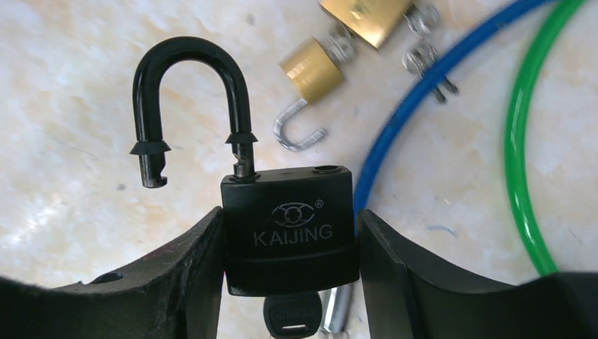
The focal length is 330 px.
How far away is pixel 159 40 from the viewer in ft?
0.870

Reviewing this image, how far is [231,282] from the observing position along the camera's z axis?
0.410 ft

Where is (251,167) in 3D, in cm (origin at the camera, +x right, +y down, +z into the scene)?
(-1.9, -0.1, 13.1)

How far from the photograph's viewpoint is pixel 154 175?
0.384 ft

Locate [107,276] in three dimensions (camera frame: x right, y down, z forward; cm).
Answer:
(-4.4, 2.5, 7.6)

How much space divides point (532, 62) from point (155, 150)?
0.232m

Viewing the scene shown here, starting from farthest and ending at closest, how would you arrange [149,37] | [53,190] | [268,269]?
[53,190] > [149,37] > [268,269]

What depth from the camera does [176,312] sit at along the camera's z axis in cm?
7.6

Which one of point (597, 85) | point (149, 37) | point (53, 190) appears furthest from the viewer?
point (53, 190)

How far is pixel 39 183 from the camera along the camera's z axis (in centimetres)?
30.1

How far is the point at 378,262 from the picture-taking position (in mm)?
105

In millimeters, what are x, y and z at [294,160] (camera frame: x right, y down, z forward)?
(-3, -7, 251)

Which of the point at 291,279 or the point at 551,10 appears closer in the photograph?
the point at 291,279

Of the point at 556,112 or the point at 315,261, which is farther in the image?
the point at 556,112

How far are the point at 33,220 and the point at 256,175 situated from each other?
0.291m

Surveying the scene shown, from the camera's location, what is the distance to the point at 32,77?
0.961ft

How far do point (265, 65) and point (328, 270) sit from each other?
0.575 feet

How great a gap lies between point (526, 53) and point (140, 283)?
0.839ft

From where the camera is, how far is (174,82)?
266 millimetres

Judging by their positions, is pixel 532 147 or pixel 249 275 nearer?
pixel 249 275

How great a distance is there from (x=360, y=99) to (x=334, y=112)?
0.021 meters

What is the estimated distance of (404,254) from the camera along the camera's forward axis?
9.1cm

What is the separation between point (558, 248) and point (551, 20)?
6.00 inches
